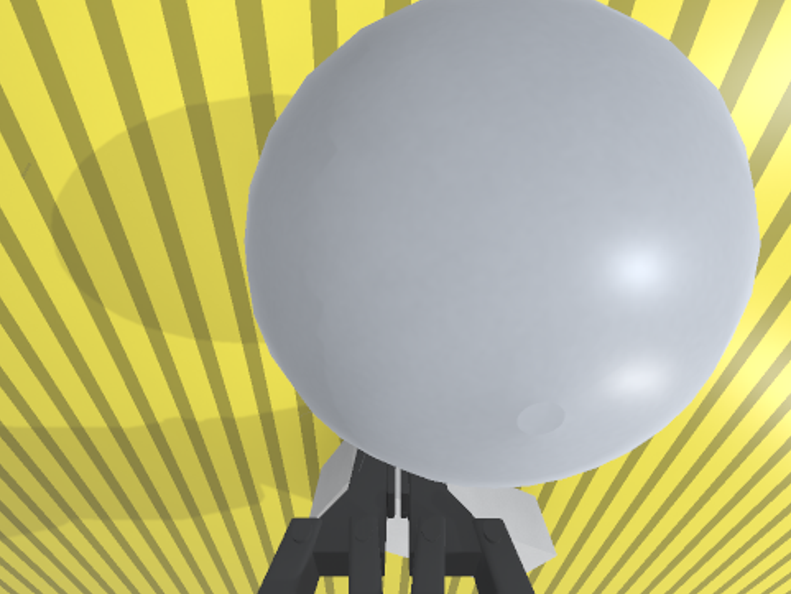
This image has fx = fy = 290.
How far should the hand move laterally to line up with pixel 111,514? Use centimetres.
Left 14.7 cm
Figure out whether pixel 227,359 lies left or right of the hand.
Left
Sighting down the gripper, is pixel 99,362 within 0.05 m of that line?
Nope
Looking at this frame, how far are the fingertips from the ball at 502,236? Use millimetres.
103 mm
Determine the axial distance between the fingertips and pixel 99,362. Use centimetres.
1.5 cm
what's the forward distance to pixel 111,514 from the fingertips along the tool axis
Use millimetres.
12 mm
